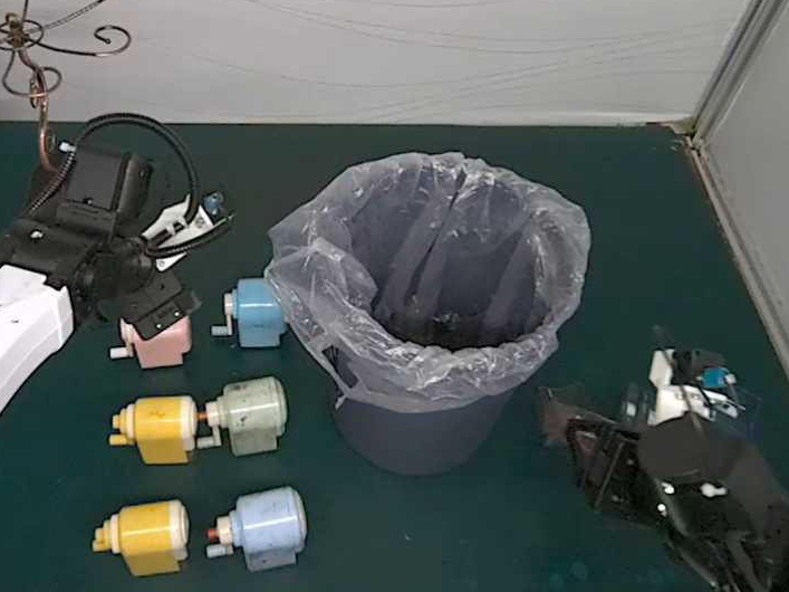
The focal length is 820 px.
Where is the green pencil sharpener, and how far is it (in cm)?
(253, 412), 85.9 cm
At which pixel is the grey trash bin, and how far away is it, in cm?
(440, 442), 90.0 cm
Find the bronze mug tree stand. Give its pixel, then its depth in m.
(28, 43), 0.889 m
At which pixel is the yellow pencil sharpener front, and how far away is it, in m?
(152, 537), 0.774 m
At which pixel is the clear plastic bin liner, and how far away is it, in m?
(412, 278), 0.876 m
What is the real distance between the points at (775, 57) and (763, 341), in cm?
39.7
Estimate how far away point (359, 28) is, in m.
1.144
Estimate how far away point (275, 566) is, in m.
0.820
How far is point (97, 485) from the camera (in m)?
0.895
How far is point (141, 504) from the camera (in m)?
0.799
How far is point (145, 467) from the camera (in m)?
0.899
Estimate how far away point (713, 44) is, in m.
1.163
